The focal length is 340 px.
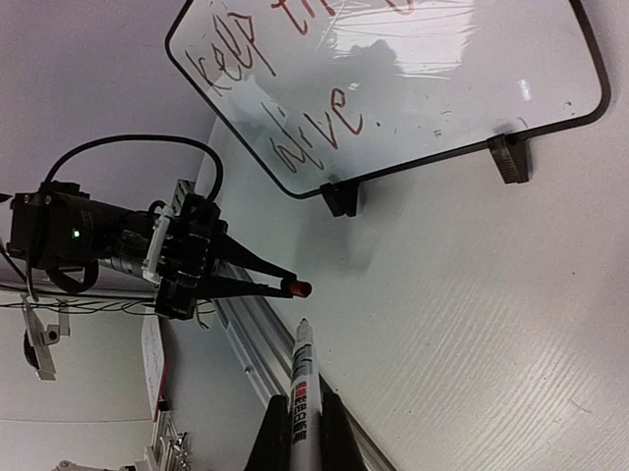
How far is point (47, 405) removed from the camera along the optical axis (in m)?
1.137

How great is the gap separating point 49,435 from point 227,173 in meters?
1.788

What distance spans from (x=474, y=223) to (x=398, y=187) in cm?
7.7

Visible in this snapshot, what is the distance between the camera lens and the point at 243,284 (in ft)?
0.835

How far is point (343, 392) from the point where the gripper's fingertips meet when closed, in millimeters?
230

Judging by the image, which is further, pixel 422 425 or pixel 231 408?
pixel 231 408

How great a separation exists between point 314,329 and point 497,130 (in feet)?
0.839

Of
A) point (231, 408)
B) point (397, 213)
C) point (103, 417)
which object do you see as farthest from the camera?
point (103, 417)

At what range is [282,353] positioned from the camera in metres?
0.365

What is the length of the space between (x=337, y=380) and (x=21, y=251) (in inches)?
11.50

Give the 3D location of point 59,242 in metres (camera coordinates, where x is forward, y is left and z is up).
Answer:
(0.183, 0.165, -0.004)

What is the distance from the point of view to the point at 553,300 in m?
0.165

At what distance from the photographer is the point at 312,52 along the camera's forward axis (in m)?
0.203

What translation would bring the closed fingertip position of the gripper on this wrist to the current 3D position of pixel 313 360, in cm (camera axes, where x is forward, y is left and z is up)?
(2.8, 0.0, 0.4)

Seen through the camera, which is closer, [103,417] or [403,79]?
[403,79]

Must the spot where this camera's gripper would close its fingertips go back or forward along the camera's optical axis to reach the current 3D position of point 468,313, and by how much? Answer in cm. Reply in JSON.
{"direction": "forward", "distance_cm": 11.9}

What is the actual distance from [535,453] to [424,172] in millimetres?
223

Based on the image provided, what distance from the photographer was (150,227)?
0.836 ft

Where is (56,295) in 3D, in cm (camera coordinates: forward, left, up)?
(67.9, 62.9, -15.0)

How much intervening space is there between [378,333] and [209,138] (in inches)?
21.57

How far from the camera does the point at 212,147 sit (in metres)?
0.645

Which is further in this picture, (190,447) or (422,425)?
(190,447)

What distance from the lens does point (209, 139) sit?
0.662 metres

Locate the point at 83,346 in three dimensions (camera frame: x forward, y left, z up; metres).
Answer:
(1.131, 0.923, -0.456)

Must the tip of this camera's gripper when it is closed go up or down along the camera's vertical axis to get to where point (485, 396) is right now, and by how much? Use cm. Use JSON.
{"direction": "down", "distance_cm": 5.8}

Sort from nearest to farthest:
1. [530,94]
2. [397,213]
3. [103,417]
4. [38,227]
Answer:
1. [530,94]
2. [38,227]
3. [397,213]
4. [103,417]

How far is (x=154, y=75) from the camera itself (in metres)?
0.573
